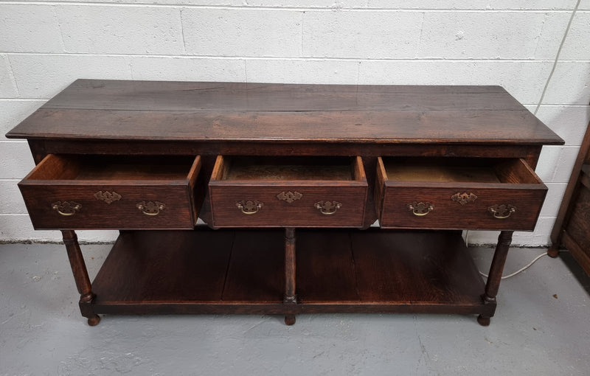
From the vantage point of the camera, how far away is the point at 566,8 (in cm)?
159

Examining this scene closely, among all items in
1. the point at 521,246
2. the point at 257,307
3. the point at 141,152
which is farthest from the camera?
the point at 521,246

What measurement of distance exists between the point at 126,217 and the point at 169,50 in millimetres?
739

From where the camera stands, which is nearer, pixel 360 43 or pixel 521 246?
pixel 360 43

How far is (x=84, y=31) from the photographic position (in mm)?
1624

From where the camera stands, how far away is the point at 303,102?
5.05 ft

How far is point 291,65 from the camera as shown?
5.58 feet

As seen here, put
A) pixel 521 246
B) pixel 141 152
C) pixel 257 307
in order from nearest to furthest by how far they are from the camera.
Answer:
pixel 141 152
pixel 257 307
pixel 521 246

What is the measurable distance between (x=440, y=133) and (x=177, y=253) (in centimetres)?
117

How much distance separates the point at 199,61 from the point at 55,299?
3.67 feet

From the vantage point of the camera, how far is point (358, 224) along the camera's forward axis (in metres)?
1.29

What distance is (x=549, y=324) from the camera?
5.33 ft

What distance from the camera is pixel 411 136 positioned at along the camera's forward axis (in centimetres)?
130

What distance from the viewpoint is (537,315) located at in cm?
167

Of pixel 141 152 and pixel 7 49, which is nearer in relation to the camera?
pixel 141 152

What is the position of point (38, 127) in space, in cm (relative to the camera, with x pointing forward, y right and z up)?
(132, -79, 19)

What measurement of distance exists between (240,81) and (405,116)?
69 cm

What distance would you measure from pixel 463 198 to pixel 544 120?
85 centimetres

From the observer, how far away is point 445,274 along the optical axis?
67.6 inches

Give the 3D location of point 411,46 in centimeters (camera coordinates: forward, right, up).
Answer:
(167, 46, 56)

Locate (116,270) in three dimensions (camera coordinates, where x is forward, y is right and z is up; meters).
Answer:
(1.72, -0.72, -0.33)

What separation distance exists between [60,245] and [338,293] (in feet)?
4.46

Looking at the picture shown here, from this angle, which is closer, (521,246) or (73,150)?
(73,150)
